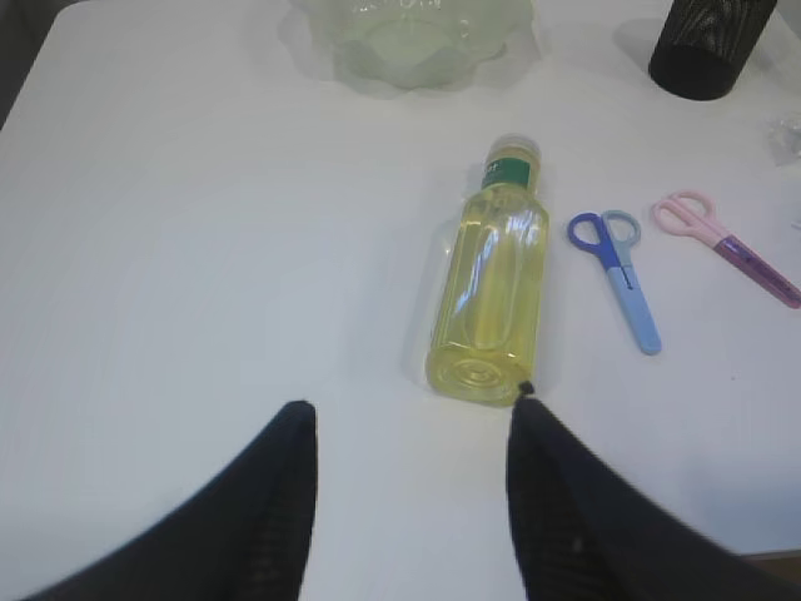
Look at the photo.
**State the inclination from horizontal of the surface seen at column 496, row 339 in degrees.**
13 deg

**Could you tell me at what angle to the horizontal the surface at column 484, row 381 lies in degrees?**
86 deg

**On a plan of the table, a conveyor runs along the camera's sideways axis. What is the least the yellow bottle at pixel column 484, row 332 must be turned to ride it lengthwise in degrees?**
78 deg

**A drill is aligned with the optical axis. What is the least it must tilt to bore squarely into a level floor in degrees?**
35 deg

